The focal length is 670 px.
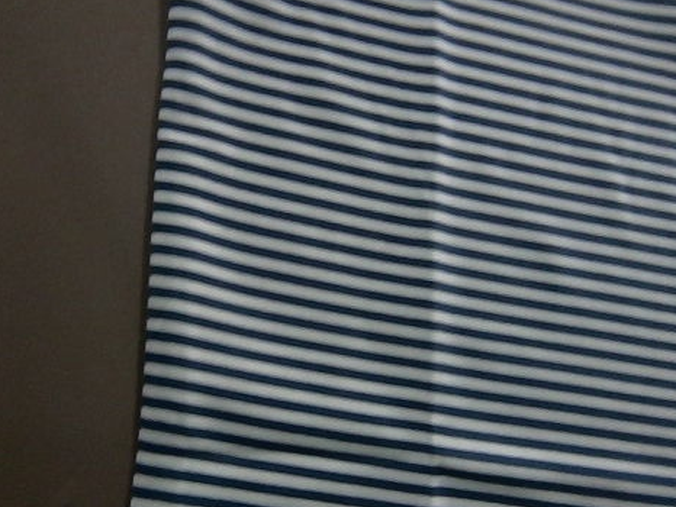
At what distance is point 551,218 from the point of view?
0.23 meters

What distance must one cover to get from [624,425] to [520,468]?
0.04 m

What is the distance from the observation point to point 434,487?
20.3cm

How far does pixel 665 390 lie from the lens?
226 millimetres

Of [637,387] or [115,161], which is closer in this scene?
[115,161]

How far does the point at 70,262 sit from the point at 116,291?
0.01 meters

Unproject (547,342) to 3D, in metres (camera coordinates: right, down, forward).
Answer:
(0.067, 0.029, 0.220)

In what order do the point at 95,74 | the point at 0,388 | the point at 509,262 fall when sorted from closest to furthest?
1. the point at 0,388
2. the point at 95,74
3. the point at 509,262

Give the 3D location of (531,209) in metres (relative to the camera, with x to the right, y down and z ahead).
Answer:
(0.063, -0.014, 0.226)

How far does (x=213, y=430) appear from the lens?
190 millimetres

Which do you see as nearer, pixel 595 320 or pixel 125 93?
pixel 125 93

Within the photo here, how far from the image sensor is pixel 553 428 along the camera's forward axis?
0.21 meters

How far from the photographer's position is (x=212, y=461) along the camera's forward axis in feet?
0.62

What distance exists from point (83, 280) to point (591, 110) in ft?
0.58

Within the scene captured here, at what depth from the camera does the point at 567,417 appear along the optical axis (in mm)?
217

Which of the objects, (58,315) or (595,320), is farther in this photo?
(595,320)

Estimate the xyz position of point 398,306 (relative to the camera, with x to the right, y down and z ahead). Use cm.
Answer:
(1.9, 1.6, 21.0)

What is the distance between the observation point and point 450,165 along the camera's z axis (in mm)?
221

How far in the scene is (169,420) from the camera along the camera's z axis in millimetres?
186

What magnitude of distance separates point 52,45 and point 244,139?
6.2cm

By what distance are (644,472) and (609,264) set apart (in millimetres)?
68

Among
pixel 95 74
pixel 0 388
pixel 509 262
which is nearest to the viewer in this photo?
pixel 0 388

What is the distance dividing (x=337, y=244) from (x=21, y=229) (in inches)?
3.62
